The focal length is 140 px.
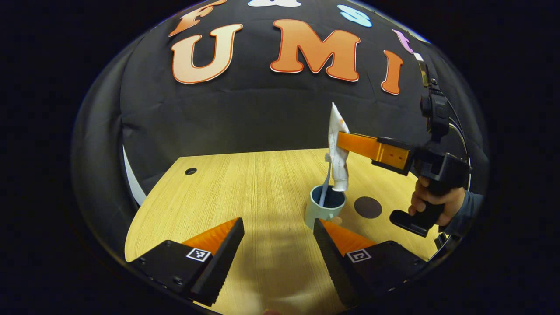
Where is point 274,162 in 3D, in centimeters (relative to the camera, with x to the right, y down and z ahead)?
(-2.0, 1.1, 58.5)

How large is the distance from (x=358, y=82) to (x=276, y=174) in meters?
0.596

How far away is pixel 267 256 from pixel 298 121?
55.1 cm

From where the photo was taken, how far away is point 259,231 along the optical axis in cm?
29.8

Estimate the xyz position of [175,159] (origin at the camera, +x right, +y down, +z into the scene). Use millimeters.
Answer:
(-541, -2, 587)

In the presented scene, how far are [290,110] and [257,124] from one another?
0.152m

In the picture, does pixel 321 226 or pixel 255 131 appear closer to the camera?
pixel 321 226

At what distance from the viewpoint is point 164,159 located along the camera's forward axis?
558mm

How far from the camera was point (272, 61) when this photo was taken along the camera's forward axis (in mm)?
414

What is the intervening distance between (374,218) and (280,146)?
508 mm

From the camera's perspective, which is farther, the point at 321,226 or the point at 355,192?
the point at 355,192

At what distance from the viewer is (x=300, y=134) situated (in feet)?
2.001

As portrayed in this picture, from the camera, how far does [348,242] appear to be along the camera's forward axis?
8.8cm

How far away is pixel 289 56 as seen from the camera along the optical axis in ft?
1.313

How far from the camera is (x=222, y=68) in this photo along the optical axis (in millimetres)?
400

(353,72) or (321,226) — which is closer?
(321,226)

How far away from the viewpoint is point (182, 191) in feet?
1.324
